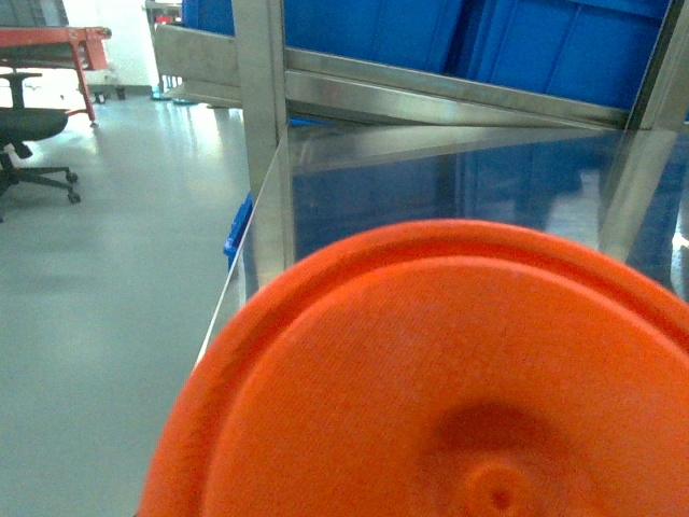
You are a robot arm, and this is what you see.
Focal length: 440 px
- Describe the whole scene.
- A large, round orange object with a small raised ring sits very close to the camera, in front of a reflective surface with metal posts and rails. Blue bins or panels stand behind the rails. On the left, a smooth grey floor leads back to a black wheeled chair and a red structure.
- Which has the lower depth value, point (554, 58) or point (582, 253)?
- point (582, 253)
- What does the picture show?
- A round orange object fills the foreground in front of a shiny metal surface, with blue bins and a grey floor behind it.
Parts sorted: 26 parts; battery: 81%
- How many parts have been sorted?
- 26 parts
